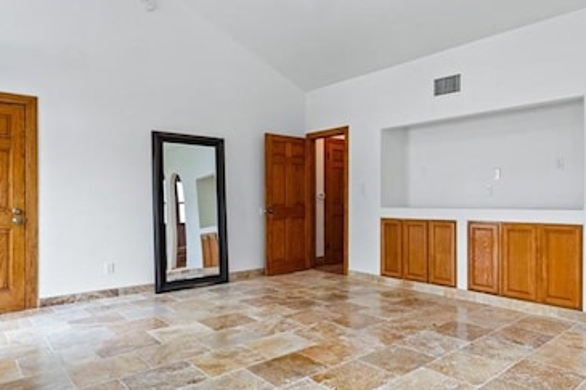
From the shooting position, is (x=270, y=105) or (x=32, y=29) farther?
(x=270, y=105)

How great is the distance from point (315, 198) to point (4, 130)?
4.00m

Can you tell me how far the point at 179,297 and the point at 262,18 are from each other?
3437 mm

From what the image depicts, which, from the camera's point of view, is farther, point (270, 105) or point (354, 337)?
point (270, 105)

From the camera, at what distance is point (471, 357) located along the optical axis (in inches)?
115

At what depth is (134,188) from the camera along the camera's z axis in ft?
18.1

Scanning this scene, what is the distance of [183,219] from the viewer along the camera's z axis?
5793 millimetres

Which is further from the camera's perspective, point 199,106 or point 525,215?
point 199,106

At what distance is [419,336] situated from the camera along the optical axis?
3.44 m

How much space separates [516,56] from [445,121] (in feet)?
3.65

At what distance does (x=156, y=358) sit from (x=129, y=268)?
2383 millimetres

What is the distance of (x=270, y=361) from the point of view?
3081 mm

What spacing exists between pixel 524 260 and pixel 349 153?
2.87m

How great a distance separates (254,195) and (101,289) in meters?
2.21

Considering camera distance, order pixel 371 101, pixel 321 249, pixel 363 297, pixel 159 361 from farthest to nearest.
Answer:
1. pixel 321 249
2. pixel 371 101
3. pixel 363 297
4. pixel 159 361

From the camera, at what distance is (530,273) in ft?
13.3

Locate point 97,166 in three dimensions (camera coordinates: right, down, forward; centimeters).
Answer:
(-209, -31, 531)

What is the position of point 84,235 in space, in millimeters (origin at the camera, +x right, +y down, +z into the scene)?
(-2194, 440, 5230)

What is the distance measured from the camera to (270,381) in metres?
2.76

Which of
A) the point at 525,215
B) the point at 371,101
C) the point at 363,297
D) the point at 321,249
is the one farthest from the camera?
the point at 321,249

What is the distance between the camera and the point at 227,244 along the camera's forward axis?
6.11 metres

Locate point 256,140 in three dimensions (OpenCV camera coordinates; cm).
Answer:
(-47, -77, 649)

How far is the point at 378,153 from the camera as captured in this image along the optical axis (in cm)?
580
